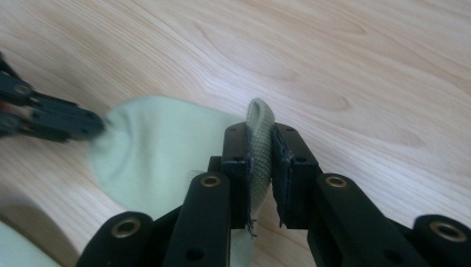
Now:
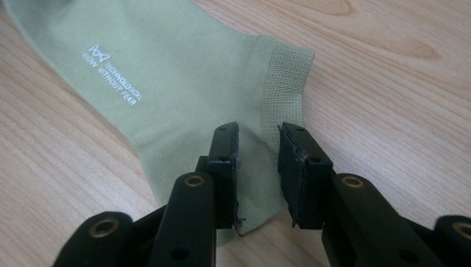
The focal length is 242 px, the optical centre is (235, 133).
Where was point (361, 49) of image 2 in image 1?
[358, 139]
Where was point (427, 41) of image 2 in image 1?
[412, 130]
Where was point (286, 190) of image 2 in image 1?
on the gripper
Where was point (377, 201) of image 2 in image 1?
on the gripper
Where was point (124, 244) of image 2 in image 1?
on the gripper
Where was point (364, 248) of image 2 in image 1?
on the gripper
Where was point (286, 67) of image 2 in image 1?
hidden
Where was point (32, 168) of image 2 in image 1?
hidden
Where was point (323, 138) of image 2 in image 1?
hidden
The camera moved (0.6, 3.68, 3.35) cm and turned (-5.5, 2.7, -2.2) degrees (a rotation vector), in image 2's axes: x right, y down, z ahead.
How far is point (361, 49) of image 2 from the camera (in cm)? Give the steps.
Match in image 1: (358, 139)
Lens distortion: small
Corrected for the turn = (358, 139) rotated by (5.5, -2.7, 2.2) degrees = (344, 120)
Parallax in y = 120 - 49 = 71 px
Pixels from centre = 120 - 133 = -13 px
Depth = (focal length * move down - pixels from centre * move ahead) / parallax = (242 * 3.68 - (-13) * 3.35) / 71 = (890.56 - (-43.55)) / 71 = 934.11 / 71 = 13.2 cm
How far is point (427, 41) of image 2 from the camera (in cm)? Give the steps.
Match in image 1: (412, 130)
Lens distortion: small
Corrected for the turn = (412, 130) rotated by (5.5, -2.7, 2.2) degrees = (396, 114)
Parallax in y = 114 - 41 = 73 px
Pixels from centre = 114 - 133 = -19 px
Depth = (focal length * move down - pixels from centre * move ahead) / parallax = (242 * 3.68 - (-19) * 3.35) / 73 = (890.56 - (-63.65)) / 73 = 954.21 / 73 = 13.1 cm
